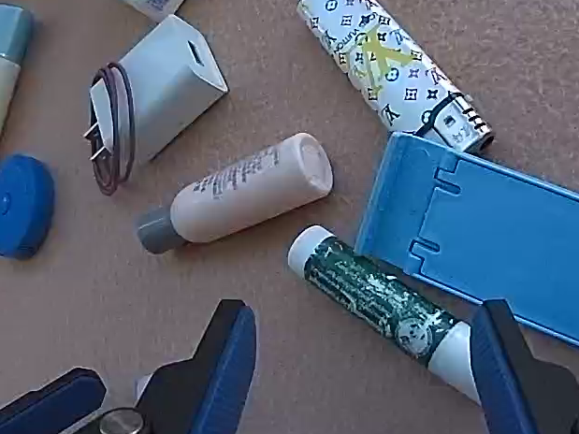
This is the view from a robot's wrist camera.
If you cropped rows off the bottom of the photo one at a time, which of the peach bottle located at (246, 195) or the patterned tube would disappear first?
the peach bottle
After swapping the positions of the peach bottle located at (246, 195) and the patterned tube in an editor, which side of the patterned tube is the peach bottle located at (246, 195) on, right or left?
right
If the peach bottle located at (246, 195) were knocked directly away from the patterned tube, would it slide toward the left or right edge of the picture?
left
